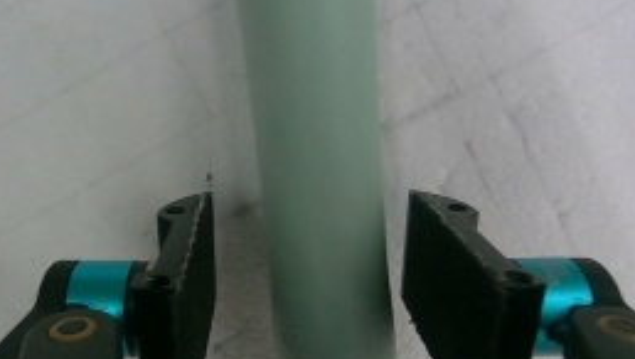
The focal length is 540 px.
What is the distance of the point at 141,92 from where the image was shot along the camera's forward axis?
0.354ft

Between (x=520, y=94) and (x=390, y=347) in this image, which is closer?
(x=390, y=347)

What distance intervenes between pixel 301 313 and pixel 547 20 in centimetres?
8.2

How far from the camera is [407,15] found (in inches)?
4.52

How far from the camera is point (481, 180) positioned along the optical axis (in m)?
0.119

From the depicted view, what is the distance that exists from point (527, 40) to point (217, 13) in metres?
0.064

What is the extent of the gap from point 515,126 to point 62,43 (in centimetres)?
9.6

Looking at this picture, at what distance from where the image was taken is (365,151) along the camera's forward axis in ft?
0.293

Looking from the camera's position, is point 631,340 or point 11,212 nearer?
point 631,340

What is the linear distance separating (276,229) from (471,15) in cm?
6.6

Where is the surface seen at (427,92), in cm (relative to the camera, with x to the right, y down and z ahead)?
(2.2, -1.8, 11.6)

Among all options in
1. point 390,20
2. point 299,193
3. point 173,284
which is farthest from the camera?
point 390,20

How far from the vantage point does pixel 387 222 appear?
118 millimetres

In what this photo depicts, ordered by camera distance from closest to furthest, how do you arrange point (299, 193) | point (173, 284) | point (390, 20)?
point (173, 284) < point (299, 193) < point (390, 20)

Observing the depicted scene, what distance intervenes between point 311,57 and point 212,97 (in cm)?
2.8

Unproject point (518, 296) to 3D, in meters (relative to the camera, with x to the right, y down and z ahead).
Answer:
(0.025, 0.015, 0.069)

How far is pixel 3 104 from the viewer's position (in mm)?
104

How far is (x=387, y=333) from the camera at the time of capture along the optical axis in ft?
0.271

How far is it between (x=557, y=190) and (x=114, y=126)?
9.5 cm

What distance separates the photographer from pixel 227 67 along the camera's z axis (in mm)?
110

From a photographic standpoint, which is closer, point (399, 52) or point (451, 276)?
point (451, 276)

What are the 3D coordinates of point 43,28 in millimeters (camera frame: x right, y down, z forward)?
(-56, -31, 105)

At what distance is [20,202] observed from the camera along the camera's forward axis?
0.106 metres
